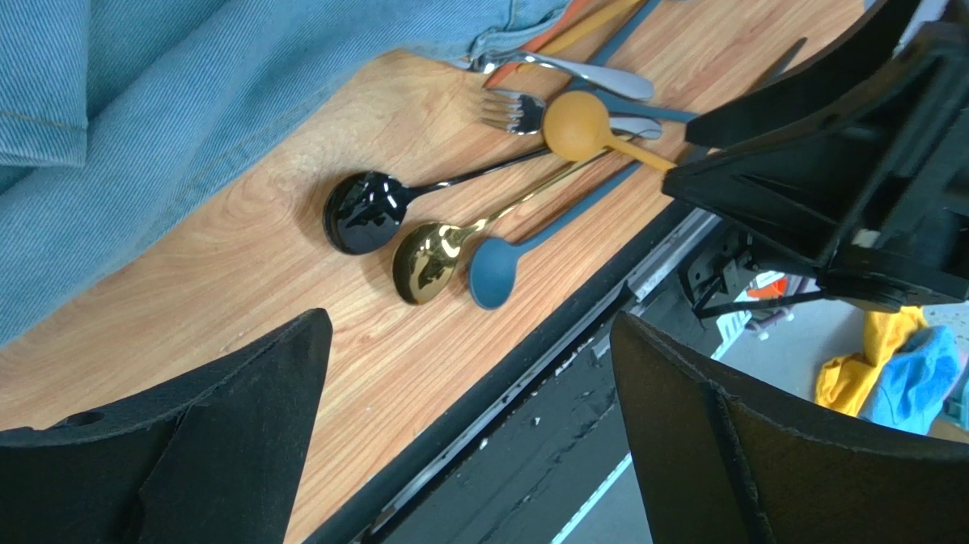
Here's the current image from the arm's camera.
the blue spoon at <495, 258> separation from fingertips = 0.16 meters
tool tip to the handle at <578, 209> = 0.22 meters
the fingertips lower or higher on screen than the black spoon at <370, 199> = lower
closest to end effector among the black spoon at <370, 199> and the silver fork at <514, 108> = the black spoon
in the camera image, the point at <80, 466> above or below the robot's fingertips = below
